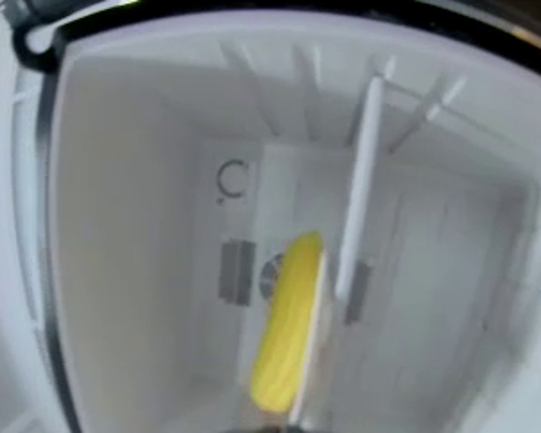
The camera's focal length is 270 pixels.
<question>depth of point (480, 392)
In centimetres, please. Just the number.</question>
<answer>20.8</answer>
<question>Estimate how far from the lens point (322, 56) is. In centimetres, please. Just the number.</question>
<answer>14.5</answer>
<question>Which sits in front relative to the camera, point (367, 150) or point (279, 326)?</question>
<answer>point (367, 150)</answer>
